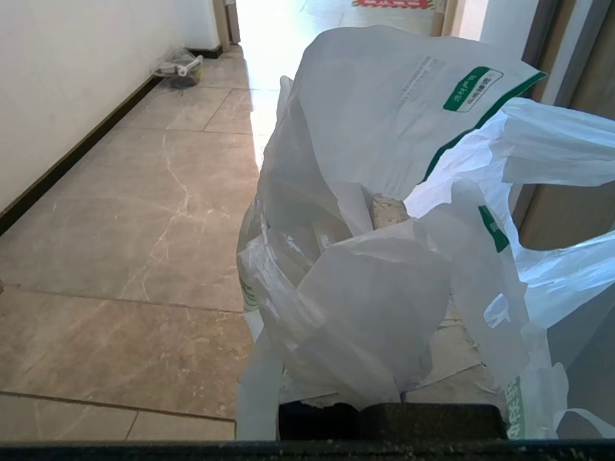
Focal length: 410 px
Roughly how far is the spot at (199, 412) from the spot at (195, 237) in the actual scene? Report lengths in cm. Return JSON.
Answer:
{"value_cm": 51.7}
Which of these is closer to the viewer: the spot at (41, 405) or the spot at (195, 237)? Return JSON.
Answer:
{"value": "spot at (41, 405)"}
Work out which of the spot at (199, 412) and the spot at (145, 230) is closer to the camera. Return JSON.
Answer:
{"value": "spot at (199, 412)"}
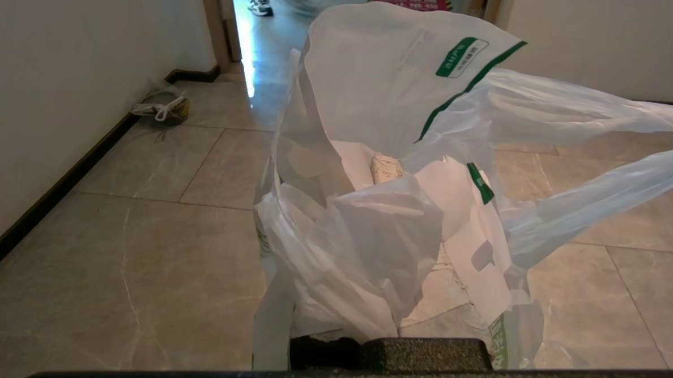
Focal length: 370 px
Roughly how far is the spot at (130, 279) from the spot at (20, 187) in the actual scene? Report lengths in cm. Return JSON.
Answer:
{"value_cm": 43.1}
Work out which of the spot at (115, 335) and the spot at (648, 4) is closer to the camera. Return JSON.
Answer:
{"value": "spot at (115, 335)"}
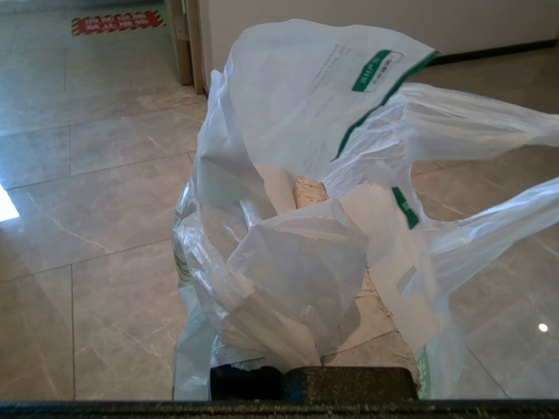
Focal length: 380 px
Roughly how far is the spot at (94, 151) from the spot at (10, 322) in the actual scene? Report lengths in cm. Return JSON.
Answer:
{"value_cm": 72.1}
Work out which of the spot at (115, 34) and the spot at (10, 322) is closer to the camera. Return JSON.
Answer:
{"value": "spot at (10, 322)"}
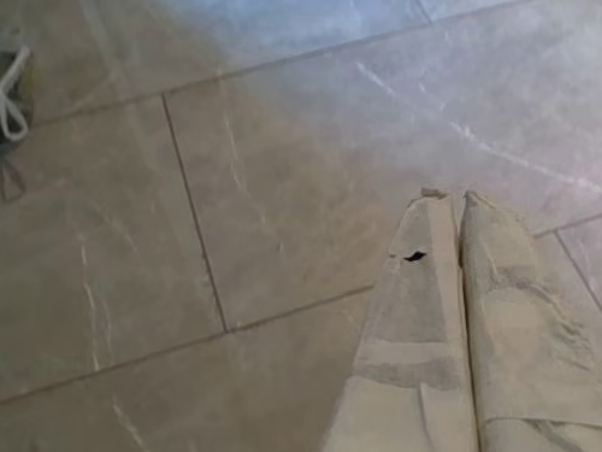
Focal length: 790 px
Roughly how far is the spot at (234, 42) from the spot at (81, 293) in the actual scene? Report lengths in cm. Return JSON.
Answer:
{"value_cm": 46.0}
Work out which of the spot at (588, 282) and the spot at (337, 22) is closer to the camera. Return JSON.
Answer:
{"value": "spot at (588, 282)"}
